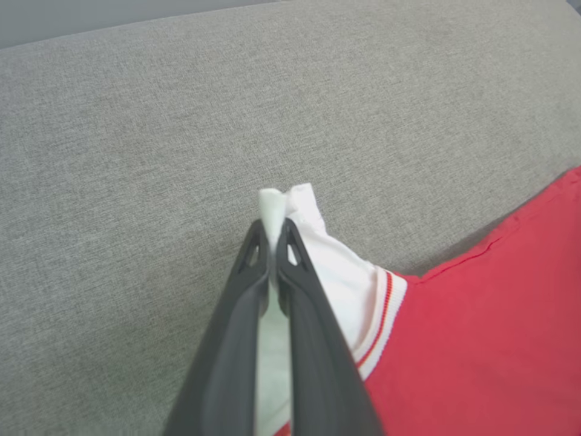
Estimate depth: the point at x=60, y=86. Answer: 0.162 m.
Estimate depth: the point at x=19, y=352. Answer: 0.119 m.
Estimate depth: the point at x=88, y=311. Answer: 0.132 m.
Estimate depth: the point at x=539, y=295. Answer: 0.224 m.
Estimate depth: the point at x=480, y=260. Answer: 0.212 m.
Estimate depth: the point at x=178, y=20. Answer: 0.210 m.
